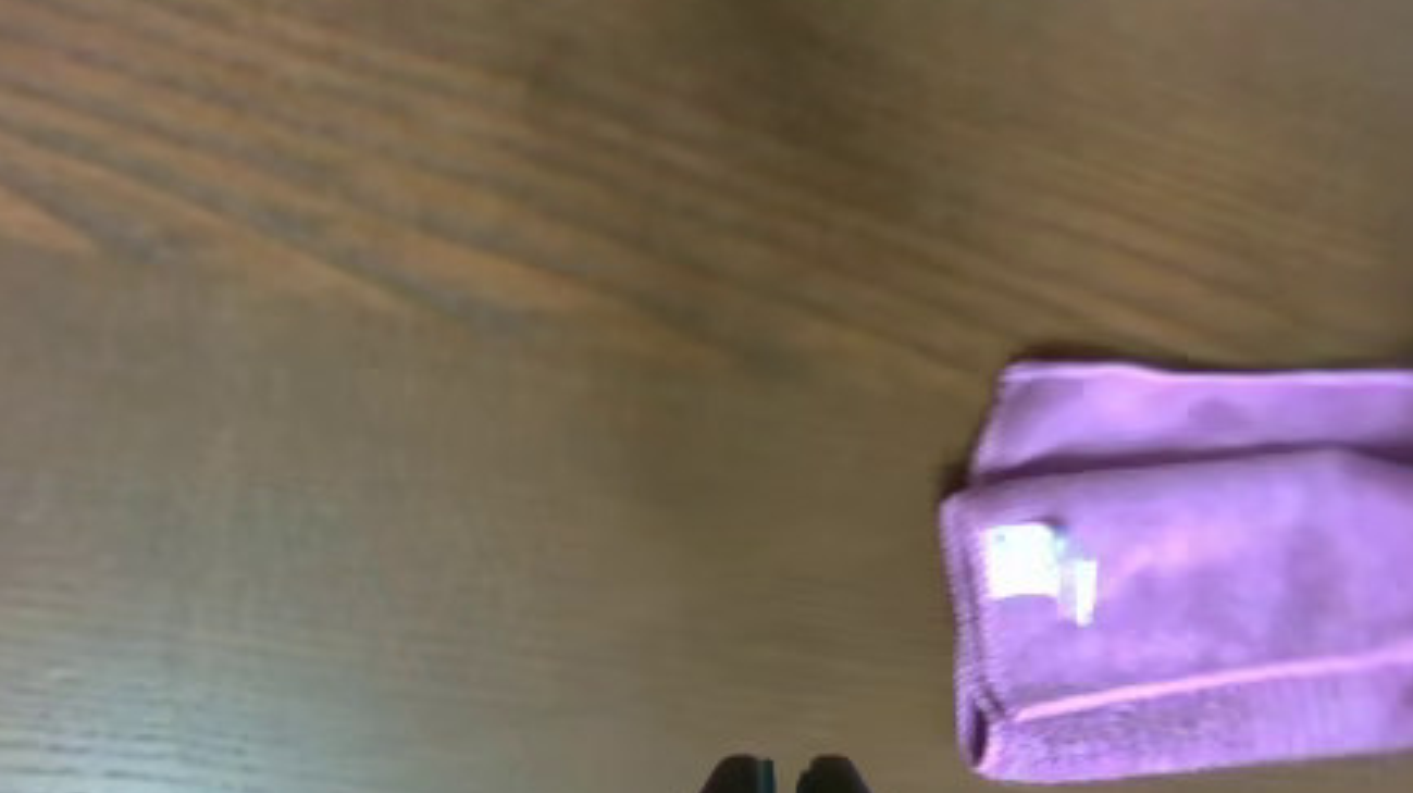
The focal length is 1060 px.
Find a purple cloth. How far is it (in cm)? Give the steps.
Location: (1391, 549)
Edges: (1371, 753), (1412, 373)
Apparent size = √((1412 - 1371)² + (753 - 373)²) = 382 px
Actual size ≈ 13.1 cm
Depth = focal length × actual size / apparent size = 1060 × 13.1 / 382 = 36.4 cm
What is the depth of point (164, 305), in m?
0.256
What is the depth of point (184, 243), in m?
0.258
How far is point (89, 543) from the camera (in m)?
0.247
